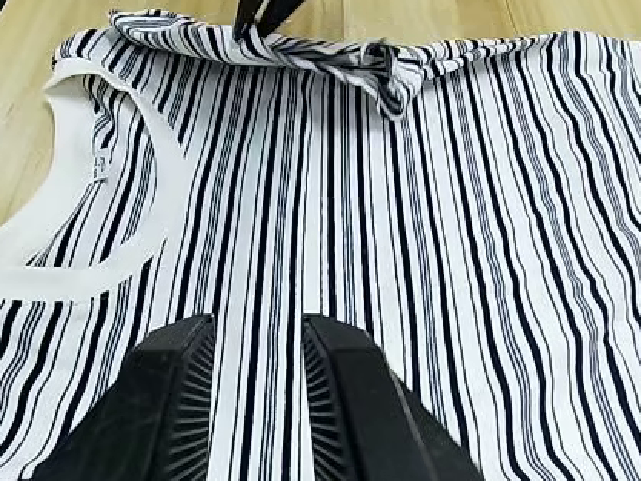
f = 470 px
distance camera the surface at 611,152
(A) 11.3 inches
(B) 3.7 inches
(C) 6.5 inches
(D) 19.8 inches
(A) 11.3 inches
distance camera the surface at 538,212
(A) 6.5 inches
(B) 10.0 inches
(C) 15.3 inches
(D) 4.2 inches
(B) 10.0 inches
distance camera the surface at 140,189
(A) 4.5 inches
(B) 9.2 inches
(C) 19.0 inches
(D) 39.1 inches
(B) 9.2 inches
distance camera the surface at 342,384
(A) 2.7 inches
(B) 3.9 inches
(C) 1.9 inches
(D) 5.6 inches
(A) 2.7 inches
